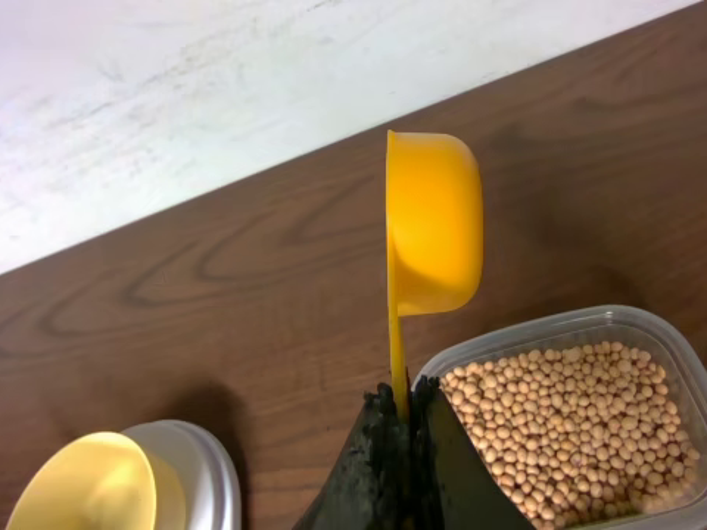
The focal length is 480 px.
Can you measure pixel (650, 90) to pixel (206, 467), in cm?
Looks like 48.4 cm.
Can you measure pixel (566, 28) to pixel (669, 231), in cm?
Looks like 23.2 cm.
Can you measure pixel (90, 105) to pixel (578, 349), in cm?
Looks like 45.9 cm.
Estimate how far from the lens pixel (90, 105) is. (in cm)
Close to 45.4 cm.
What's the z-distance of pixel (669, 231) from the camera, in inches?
I'd estimate 13.4 in.
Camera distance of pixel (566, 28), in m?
Around 0.445 m.
